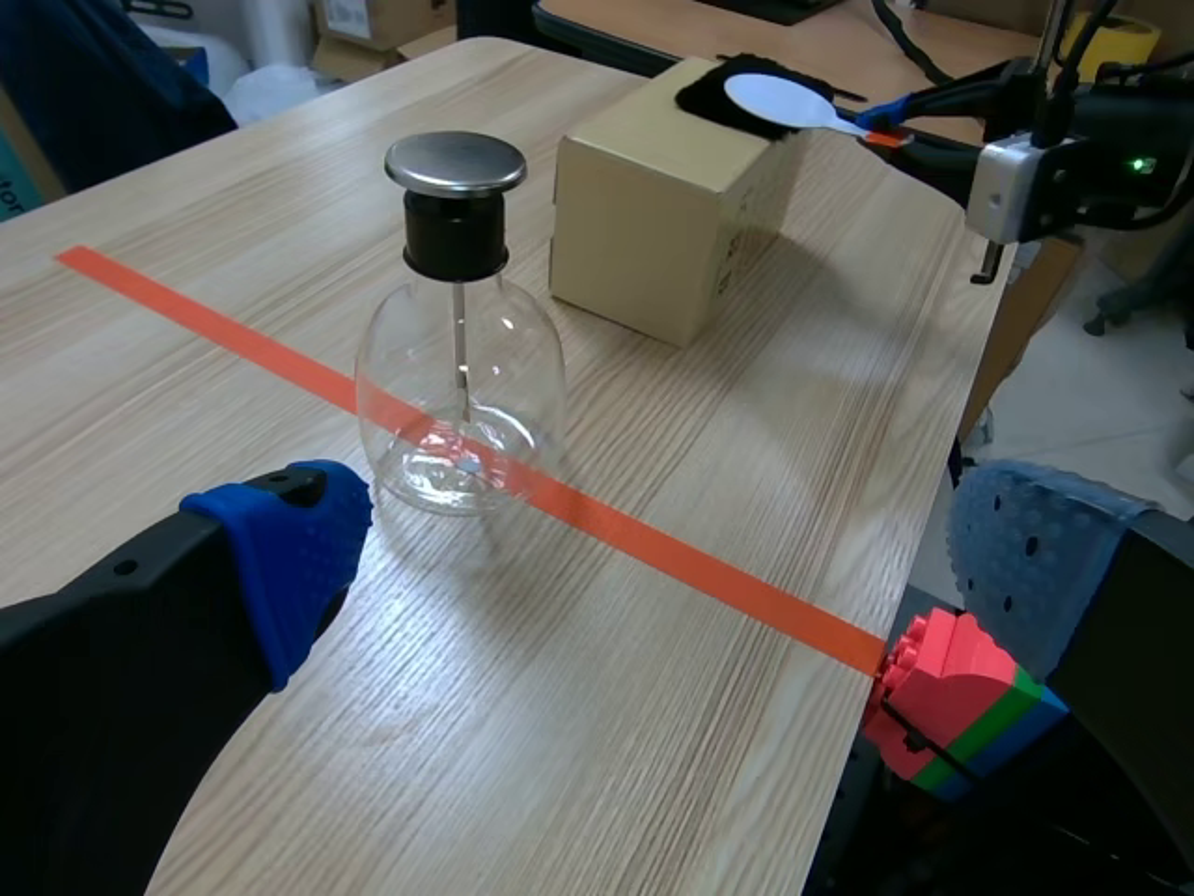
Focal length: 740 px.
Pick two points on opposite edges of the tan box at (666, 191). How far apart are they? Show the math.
Actual size ~ 13.0 cm
Endpoints: (579, 305), (718, 125)
Size in pixels = sqrt((718 - 579)**2 + (305 - 125)**2) = 227 px
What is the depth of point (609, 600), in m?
0.320
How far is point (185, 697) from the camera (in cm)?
7.8
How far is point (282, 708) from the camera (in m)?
0.275
